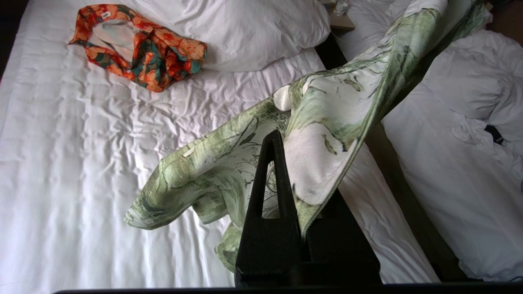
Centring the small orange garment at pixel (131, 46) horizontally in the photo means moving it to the right.
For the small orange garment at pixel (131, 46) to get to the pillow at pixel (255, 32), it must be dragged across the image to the right.
